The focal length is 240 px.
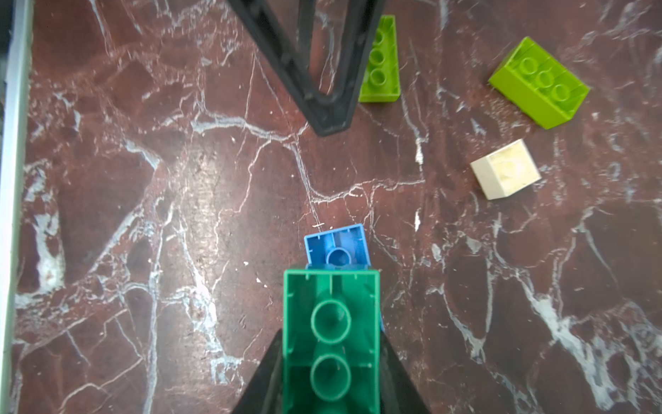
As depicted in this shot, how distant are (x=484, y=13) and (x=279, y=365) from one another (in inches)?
11.76

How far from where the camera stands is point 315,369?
0.254ft

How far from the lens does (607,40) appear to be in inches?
8.87

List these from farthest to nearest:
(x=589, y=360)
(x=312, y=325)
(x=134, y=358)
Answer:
(x=589, y=360)
(x=134, y=358)
(x=312, y=325)

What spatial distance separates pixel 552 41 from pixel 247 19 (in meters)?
0.291

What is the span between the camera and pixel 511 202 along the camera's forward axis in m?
0.203

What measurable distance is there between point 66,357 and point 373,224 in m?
0.236

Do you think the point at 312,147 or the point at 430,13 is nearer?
the point at 312,147

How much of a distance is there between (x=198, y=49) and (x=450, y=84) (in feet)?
0.702

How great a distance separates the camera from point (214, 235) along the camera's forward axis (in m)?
0.181

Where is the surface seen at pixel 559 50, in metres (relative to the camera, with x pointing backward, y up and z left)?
(-0.221, 0.134, -0.211)

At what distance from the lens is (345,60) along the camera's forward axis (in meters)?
0.083

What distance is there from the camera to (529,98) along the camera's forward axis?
19.5 cm

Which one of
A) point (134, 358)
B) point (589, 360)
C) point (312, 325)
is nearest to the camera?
point (312, 325)

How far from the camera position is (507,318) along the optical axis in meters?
0.193

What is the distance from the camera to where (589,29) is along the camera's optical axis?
22.5 cm

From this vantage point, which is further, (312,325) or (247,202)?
(247,202)

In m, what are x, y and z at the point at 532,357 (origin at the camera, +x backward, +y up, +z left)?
(-0.191, -0.111, -0.159)

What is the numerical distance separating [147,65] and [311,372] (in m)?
0.237

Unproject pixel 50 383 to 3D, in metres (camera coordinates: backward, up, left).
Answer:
(-0.163, -0.113, 0.193)

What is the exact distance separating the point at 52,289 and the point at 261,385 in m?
0.205

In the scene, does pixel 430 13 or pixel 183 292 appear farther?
pixel 430 13

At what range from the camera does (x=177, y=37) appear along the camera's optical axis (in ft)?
0.631
